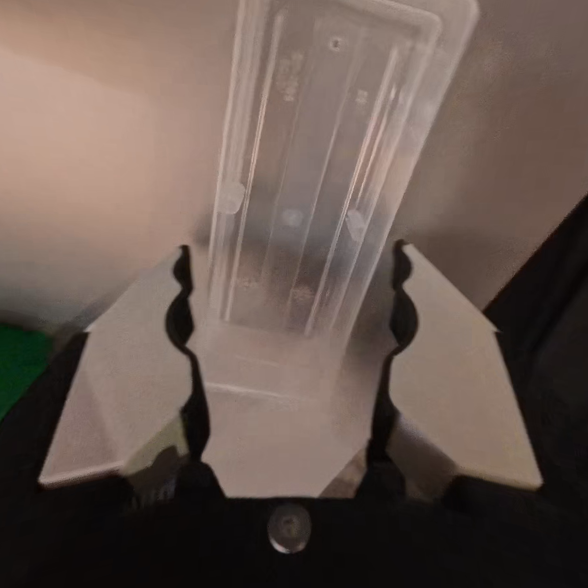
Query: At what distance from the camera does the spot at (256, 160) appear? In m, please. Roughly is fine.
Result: 0.14
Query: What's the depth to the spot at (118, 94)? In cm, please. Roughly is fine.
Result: 13
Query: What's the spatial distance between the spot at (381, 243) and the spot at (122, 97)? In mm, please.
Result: 116
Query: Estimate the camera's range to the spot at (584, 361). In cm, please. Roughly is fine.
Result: 19
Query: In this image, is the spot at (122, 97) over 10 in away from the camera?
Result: no
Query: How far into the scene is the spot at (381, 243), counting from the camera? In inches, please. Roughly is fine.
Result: 6
